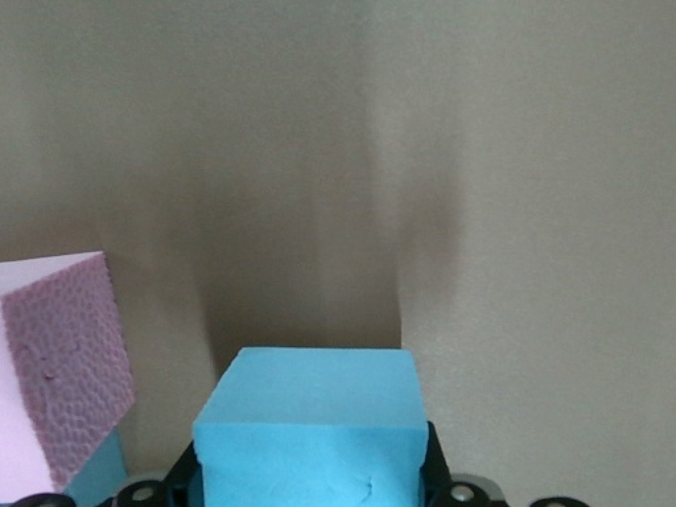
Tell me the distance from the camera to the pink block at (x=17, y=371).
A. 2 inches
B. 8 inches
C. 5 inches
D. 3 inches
C
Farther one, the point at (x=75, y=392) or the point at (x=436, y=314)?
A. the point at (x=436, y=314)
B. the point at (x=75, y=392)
A
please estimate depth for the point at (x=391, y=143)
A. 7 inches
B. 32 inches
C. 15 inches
A
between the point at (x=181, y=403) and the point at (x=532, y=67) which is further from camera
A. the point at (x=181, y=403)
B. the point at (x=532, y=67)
A
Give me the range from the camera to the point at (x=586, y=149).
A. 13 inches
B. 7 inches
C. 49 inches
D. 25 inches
B
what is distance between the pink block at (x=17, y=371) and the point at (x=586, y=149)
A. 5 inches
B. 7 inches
B
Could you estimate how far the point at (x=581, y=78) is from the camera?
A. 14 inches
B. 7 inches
B
